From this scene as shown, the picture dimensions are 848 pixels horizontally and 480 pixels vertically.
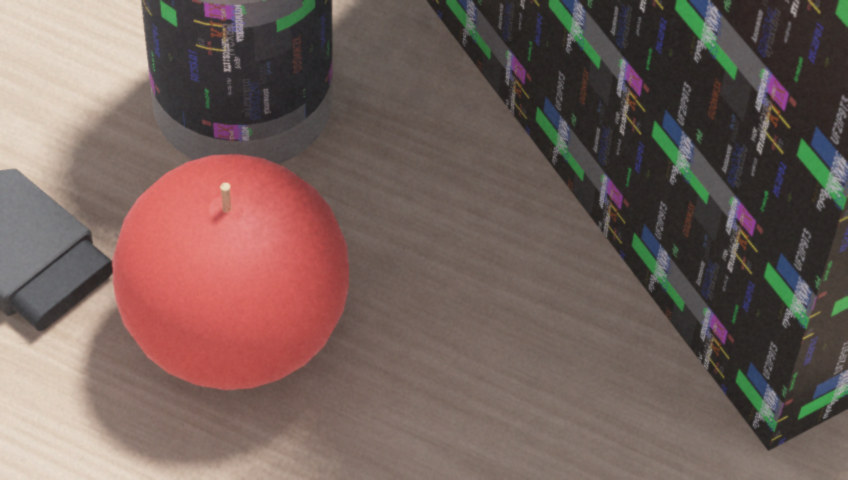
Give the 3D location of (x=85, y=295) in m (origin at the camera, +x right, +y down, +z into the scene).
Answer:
(-0.098, 0.016, 0.664)

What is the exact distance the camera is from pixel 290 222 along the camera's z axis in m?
0.614

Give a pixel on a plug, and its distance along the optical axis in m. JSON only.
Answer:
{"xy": [43, 254], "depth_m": 0.661}

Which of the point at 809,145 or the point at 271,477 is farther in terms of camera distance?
the point at 271,477

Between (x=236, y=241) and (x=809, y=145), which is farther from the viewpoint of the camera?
(x=236, y=241)

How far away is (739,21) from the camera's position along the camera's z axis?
55.4cm

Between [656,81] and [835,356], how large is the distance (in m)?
0.089

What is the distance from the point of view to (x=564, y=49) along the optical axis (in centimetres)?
65.3

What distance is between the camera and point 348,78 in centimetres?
71.6

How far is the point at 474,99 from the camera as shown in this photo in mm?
712

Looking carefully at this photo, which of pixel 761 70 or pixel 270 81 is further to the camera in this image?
pixel 270 81

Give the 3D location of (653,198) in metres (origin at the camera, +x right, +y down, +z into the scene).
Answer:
(0.064, -0.012, 0.641)

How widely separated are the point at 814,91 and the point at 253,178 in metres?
0.162

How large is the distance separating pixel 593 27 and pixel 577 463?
121 millimetres

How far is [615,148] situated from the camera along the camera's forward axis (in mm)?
650

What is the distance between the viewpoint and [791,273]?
1.918ft

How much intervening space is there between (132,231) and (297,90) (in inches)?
3.12

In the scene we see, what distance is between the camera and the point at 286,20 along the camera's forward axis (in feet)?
2.111
